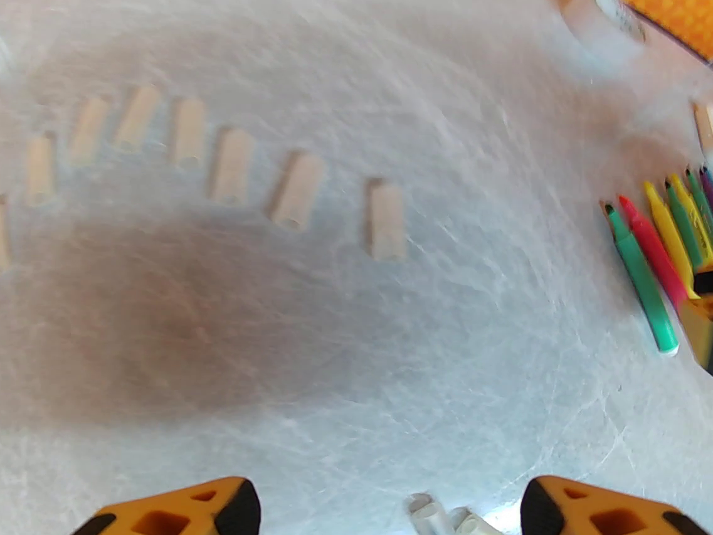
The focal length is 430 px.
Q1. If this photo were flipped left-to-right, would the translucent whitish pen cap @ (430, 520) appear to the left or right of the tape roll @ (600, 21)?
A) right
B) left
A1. A

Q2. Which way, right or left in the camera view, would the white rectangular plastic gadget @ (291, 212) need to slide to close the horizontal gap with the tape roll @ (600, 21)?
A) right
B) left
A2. A

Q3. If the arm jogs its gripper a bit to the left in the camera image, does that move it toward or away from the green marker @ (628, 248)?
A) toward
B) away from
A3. B

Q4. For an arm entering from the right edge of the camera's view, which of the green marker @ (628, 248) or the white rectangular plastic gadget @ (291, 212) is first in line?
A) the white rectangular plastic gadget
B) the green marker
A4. B

